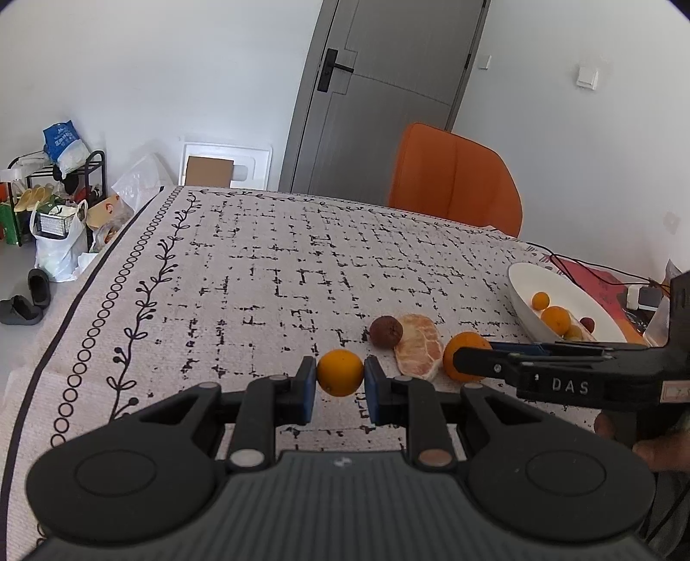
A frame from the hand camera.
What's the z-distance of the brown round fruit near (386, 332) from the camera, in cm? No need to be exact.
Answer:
24 cm
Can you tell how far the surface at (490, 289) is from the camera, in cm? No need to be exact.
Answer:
38 cm
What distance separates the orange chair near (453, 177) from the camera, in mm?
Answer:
838 mm
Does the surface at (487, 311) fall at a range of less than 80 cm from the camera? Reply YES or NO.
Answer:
YES
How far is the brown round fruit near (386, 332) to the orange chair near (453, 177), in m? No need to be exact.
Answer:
0.75 m
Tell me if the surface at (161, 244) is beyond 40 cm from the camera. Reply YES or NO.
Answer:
NO
